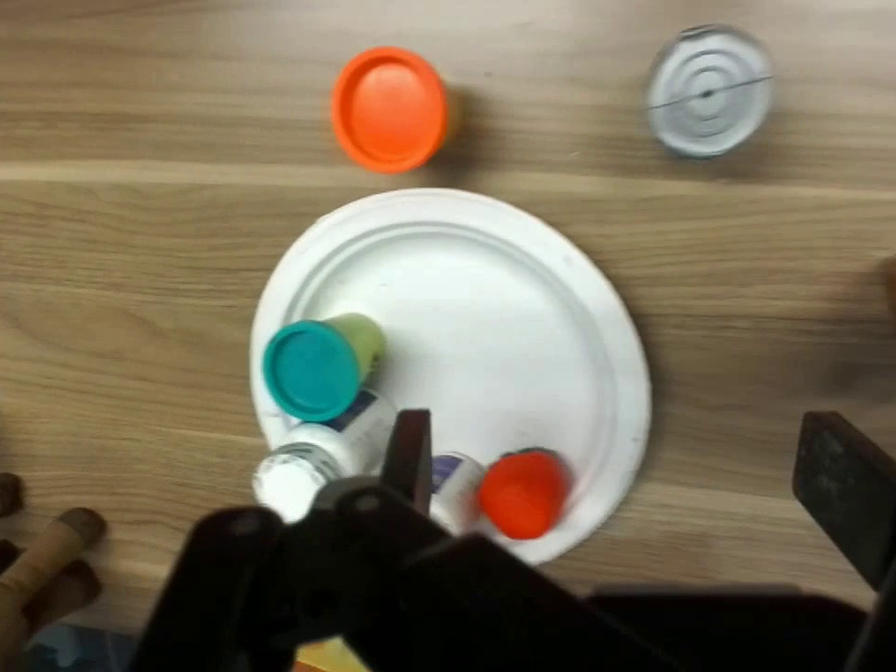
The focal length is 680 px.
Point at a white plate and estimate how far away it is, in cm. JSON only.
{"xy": [515, 356], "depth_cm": 36.4}
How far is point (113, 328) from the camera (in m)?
0.42
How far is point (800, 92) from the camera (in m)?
0.30
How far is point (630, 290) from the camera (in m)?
0.34
